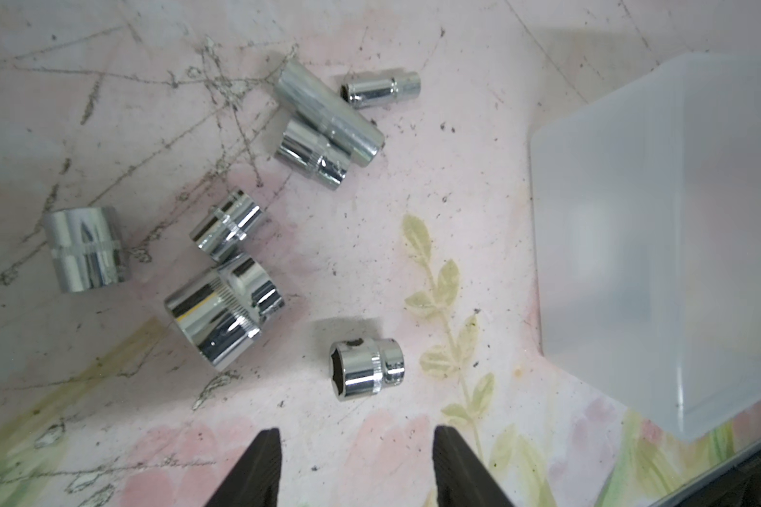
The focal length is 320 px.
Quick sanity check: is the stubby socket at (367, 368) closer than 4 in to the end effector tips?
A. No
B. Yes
B.

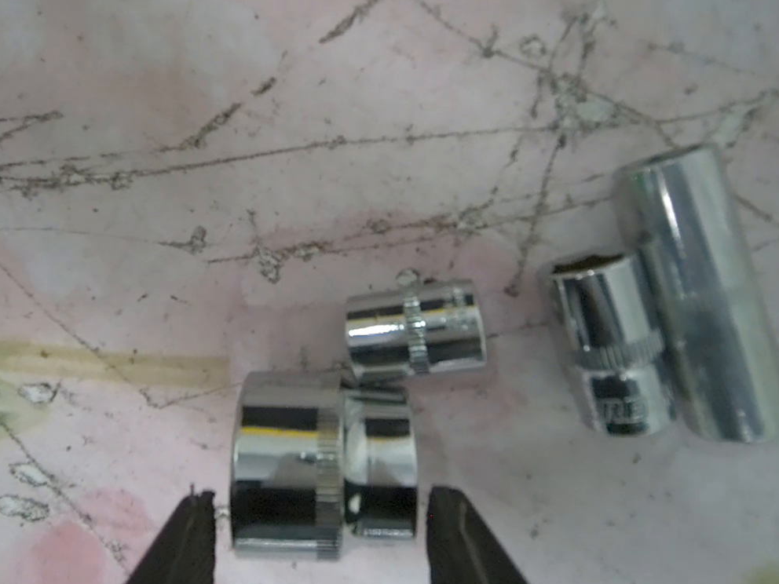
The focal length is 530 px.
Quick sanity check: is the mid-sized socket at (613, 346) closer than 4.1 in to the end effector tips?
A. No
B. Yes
B.

